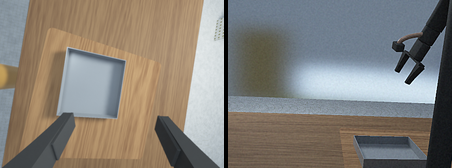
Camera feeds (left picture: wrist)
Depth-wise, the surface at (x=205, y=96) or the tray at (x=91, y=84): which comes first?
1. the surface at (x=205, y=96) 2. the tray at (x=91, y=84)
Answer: 2
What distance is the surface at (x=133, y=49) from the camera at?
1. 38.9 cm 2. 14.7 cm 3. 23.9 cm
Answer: 1
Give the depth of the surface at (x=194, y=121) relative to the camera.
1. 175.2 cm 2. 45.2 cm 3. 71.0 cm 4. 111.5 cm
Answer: 1
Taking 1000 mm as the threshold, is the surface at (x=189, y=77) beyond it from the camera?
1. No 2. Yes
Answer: 1
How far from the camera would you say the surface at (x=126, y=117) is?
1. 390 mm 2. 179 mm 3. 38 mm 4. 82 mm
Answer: 1
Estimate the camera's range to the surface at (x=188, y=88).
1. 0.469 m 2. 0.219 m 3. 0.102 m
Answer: 1
